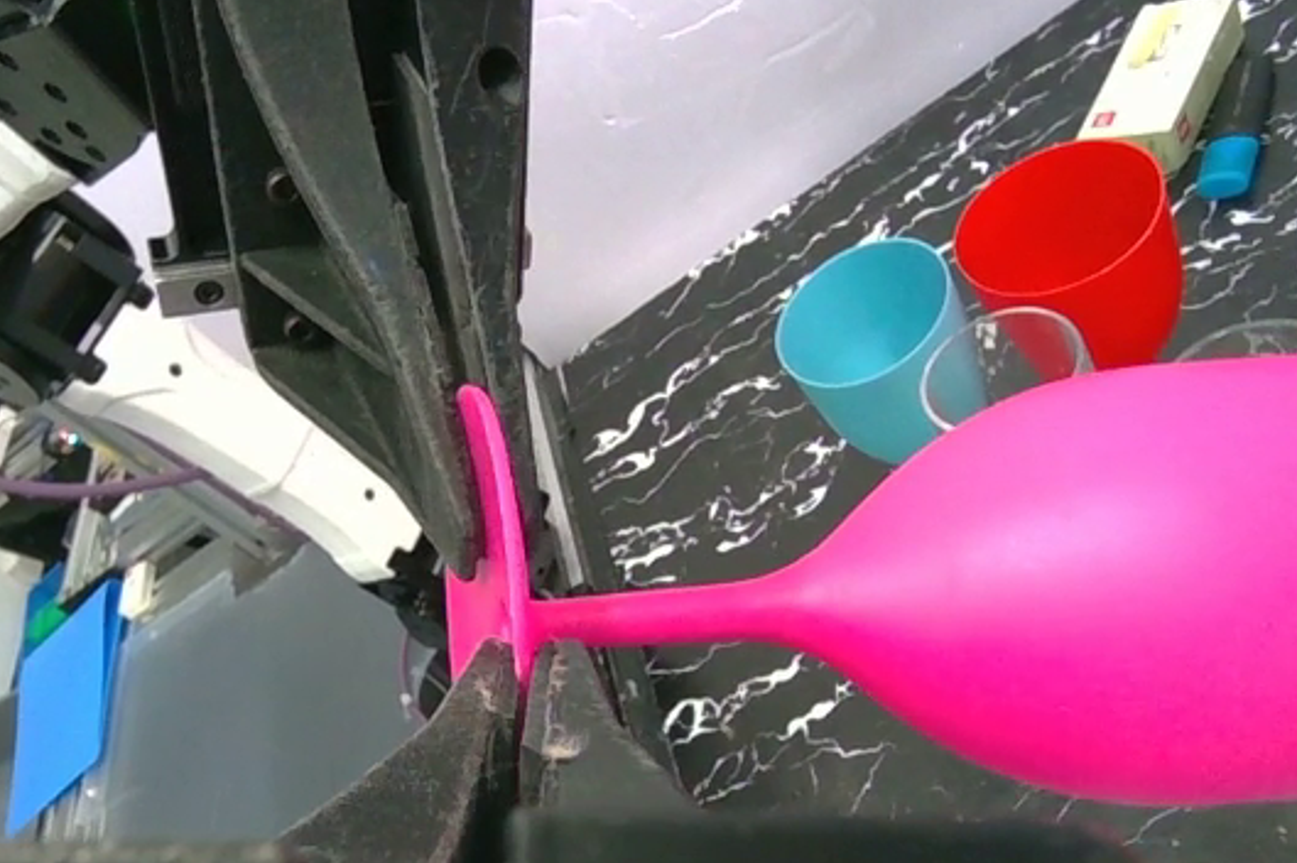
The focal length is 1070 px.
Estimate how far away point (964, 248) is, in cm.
46.0
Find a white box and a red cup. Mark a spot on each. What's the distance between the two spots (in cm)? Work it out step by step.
White box: pixel (1178, 47), depth ≈ 62.2 cm
Red cup: pixel (1062, 243), depth ≈ 47.7 cm
Offset in the image plane ≈ 20.7 cm
Depth offset = 62.2 - 47.7 = 14.5 cm
Distance = √(offset in the image plane² + depth offset²) = √(20.7² + 14.5²) = 25.3 cm
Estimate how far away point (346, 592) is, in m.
0.89
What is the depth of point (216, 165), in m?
0.20
